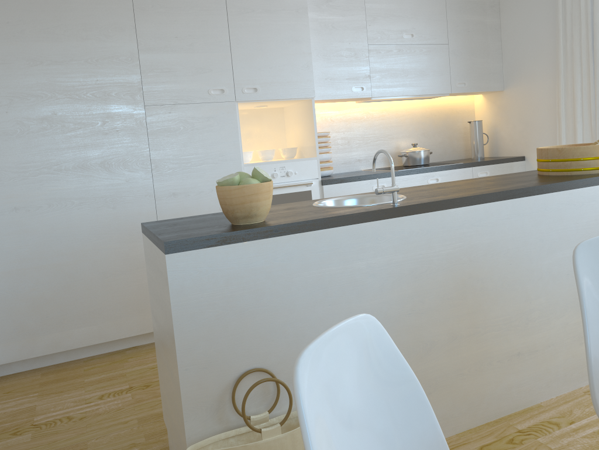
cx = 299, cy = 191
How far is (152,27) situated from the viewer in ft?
10.7

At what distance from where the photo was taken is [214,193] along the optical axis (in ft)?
11.4

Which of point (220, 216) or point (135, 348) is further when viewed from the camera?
point (135, 348)

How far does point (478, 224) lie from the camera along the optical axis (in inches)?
82.1

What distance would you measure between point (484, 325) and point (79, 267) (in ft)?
7.70

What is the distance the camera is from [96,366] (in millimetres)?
3125

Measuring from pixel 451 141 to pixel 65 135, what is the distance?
3433 mm

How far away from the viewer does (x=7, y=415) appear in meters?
2.59

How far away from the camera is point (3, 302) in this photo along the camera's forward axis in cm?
301

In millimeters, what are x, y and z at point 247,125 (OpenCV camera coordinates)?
(-416, -534, 4156)

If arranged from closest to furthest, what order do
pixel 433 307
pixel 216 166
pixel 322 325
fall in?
pixel 322 325 < pixel 433 307 < pixel 216 166

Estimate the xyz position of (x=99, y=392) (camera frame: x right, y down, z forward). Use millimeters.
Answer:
(-1068, 1067, 2759)

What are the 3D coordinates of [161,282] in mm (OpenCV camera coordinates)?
(-471, 308, 1763)

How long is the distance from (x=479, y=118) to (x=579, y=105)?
1156 millimetres

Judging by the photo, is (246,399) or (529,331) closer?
(246,399)

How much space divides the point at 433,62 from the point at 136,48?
245 centimetres

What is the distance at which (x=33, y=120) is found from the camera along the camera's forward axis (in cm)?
303

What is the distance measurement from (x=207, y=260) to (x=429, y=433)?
35.4 inches

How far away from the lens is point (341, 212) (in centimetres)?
191

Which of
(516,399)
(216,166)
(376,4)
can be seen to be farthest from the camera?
(376,4)

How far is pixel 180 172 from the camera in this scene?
3.39 metres

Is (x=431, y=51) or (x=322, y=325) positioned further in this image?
(x=431, y=51)

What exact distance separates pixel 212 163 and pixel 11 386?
1.75 meters
